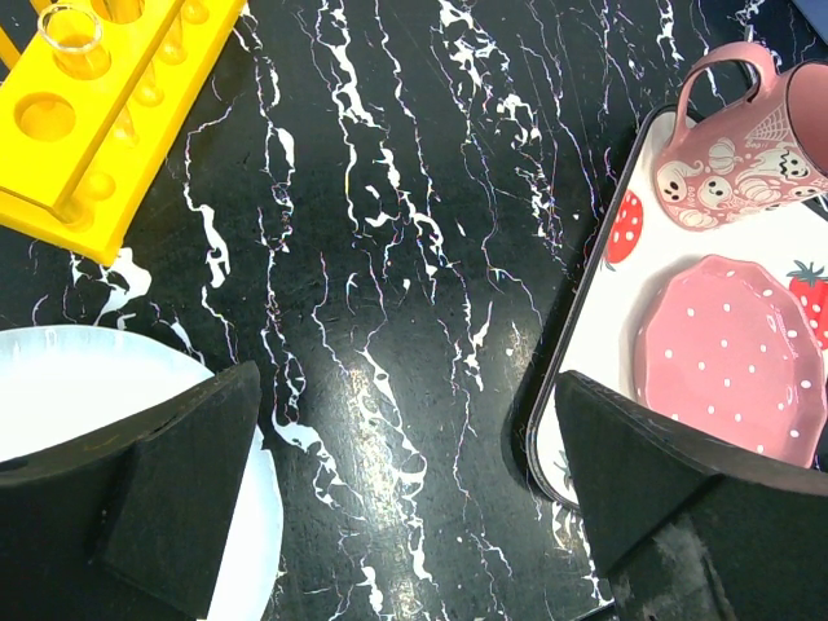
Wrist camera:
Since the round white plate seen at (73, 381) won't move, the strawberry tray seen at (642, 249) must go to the left in the image to meet it.
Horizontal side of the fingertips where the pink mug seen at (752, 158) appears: right
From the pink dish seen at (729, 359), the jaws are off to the left as seen in the photo.
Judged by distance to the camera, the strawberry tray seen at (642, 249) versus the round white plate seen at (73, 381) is farther.
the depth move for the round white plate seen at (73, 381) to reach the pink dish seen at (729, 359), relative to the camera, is farther
